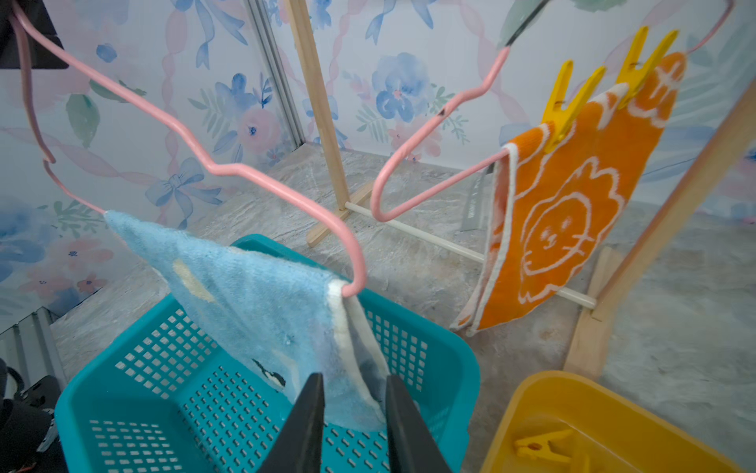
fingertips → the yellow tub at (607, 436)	29.4 centimeters
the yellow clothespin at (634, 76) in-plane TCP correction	Right: 23.2 centimeters; up: 10.1 centimeters
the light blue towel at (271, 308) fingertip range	6.9 centimeters
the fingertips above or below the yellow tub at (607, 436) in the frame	Above
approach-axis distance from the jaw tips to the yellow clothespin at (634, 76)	19.9 centimeters
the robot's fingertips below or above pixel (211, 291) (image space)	Below
